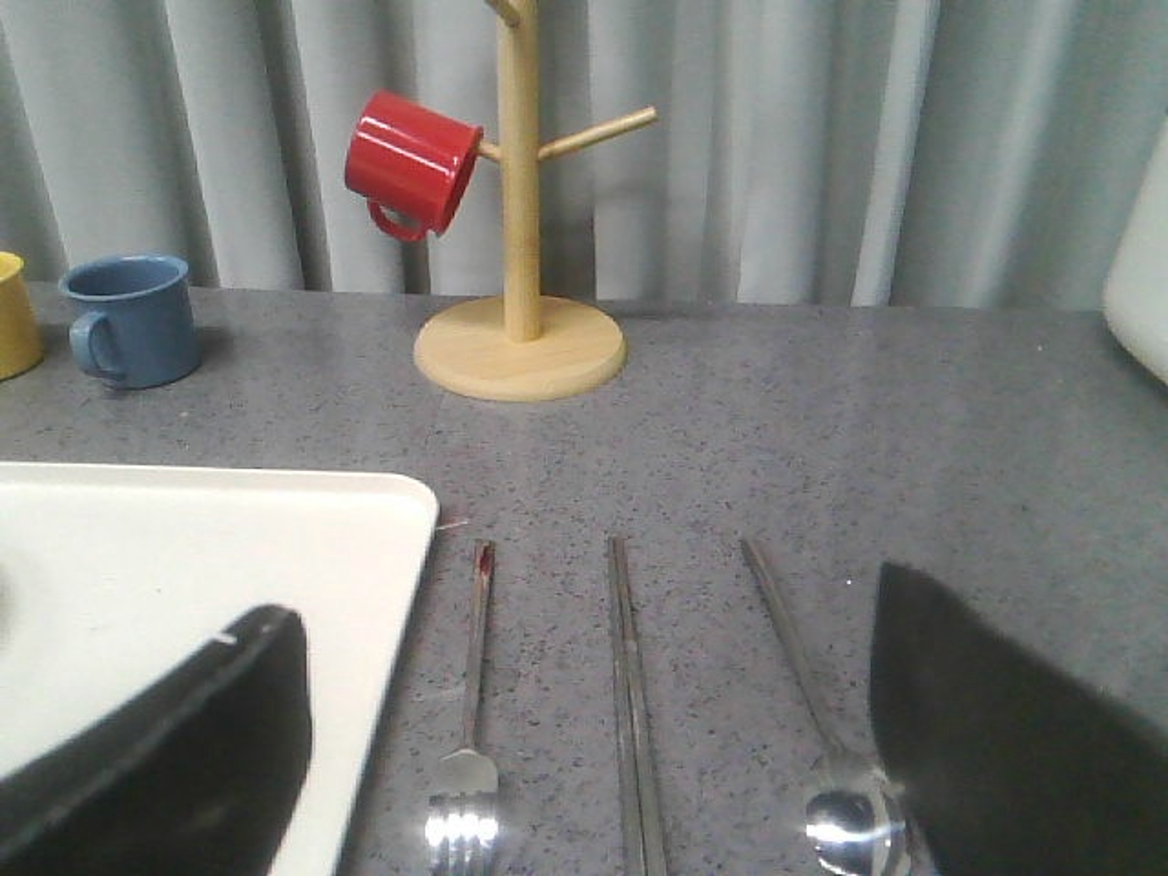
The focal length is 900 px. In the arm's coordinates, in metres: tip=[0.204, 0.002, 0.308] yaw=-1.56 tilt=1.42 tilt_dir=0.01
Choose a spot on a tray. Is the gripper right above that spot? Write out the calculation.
Tray: pixel (203, 550)
Spot straight below the gripper: below the image
Offset right in the image ≈ -0.196 m
Offset up in the image ≈ 0.269 m
Image right, in the arm's axes = (cos(yaw), sin(yaw)) = (cos(-1.56), sin(-1.56)) = (0.011, -1.000)
Image up, in the arm's axes = (-sin(yaw), cos(yaw)) = (1.000, 0.011)
Move = offset right × image right + offset up × image up = -0.196 × (0.011, -1.000) + 0.269 × (1.000, 0.011) = (0.267, 0.199) m
Goal = tip + move = (0.204, 0.002) + (0.267, 0.199) = (0.471, 0.201) m
Length of the move = √(0.267² + 0.199²) = 0.333 m
Lined up (within 0.02 m)? 0.333 ≥ 0.02, so no
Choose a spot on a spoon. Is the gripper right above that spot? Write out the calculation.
Spoon: pixel (831, 741)
Spot straight below the gripper: below the image
Offset right in the image ≈ 0.086 m
Offset up in the image ≈ 0.159 m
Image right, in the arm's axes = (cos(yaw), sin(yaw)) = (cos(-1.56), sin(-1.56)) = (0.011, -1.000)
Image up, in the arm's axes = (-sin(yaw), cos(yaw)) = (1.000, 0.011)
Move = offset right × image right + offset up × image up = 0.086 × (0.011, -1.000) + 0.159 × (1.000, 0.011) = (0.160, -0.084) m
Goal = tip + move = (0.204, 0.002) + (0.160, -0.084) = (0.364, -0.082) m
Length of the move = √(0.160² + (-0.084)²) = 0.181 m
Lined up (within 0.02 m)? 0.181 ≥ 0.02, so no
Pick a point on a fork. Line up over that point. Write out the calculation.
Fork: pixel (471, 732)
Spot straight below the gripper: below the image
Offset right in the image ≈ -0.054 m
Offset up in the image ≈ 0.161 m
Image right, in the arm's axes = (cos(yaw), sin(yaw)) = (cos(-1.56), sin(-1.56)) = (0.011, -1.000)
Image up, in the arm's axes = (-sin(yaw), cos(yaw)) = (1.000, 0.011)
Move = offset right × image right + offset up × image up = -0.054 × (0.011, -1.000) + 0.161 × (1.000, 0.011) = (0.160, 0.056) m
Goal = tip + move = (0.204, 0.002) + (0.160, 0.056) = (0.364, 0.058) m
Length of the move = √(0.160² + 0.056²) = 0.170 m
Lined up to begin with (within 0.02 m)? 0.170 ≥ 0.02, so no
